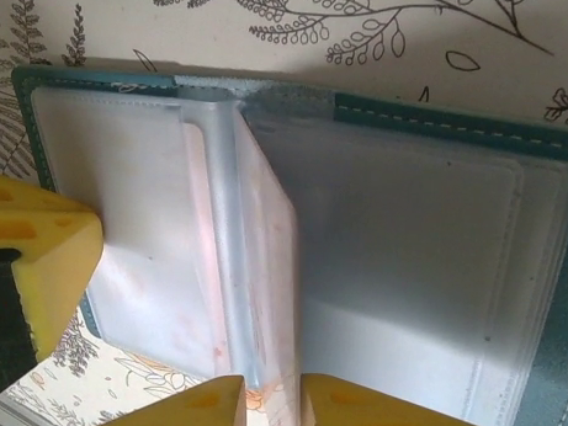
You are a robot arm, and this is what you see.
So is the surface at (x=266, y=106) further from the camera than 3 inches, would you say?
yes
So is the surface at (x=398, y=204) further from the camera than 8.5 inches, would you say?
no
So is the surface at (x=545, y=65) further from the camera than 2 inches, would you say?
yes
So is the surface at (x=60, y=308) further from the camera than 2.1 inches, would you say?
yes
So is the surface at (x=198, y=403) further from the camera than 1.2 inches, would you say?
yes
